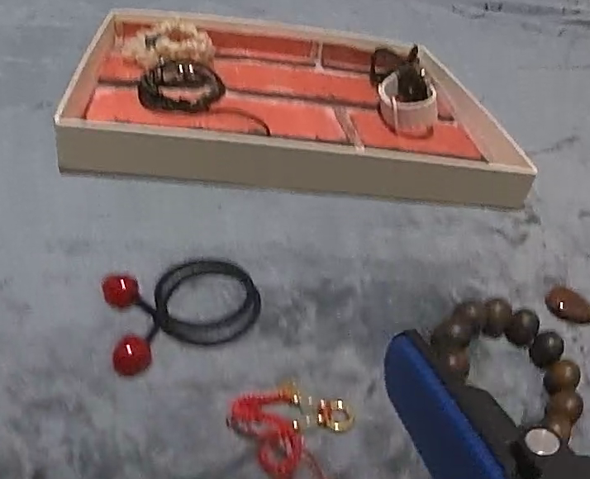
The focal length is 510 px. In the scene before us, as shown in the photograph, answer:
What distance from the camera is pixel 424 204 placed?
34.1 cm

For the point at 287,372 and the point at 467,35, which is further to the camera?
the point at 467,35

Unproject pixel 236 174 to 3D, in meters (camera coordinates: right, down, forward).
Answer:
(-0.035, -0.039, 0.303)

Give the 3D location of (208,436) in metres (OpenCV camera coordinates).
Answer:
(-0.030, 0.075, 0.182)

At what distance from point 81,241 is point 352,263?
145 mm

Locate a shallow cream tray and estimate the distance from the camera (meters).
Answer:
(285, 160), 0.301 meters

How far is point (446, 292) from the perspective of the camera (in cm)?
27.7

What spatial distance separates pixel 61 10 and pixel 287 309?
0.494 m

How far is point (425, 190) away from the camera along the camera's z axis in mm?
333

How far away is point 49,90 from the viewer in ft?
1.182

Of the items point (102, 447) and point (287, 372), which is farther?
point (287, 372)

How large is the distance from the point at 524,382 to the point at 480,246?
104 millimetres

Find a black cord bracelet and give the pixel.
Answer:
[181, 82]

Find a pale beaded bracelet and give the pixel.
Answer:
(168, 41)

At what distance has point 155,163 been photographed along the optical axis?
29.0 cm

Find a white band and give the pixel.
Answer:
(407, 110)

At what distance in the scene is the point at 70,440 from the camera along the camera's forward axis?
166 millimetres

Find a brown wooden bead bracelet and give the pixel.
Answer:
(515, 348)

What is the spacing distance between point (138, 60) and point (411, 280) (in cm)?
29.9

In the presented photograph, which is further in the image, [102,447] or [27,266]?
[27,266]

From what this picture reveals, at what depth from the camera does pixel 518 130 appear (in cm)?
47.9

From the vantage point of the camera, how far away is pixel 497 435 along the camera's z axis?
80 mm
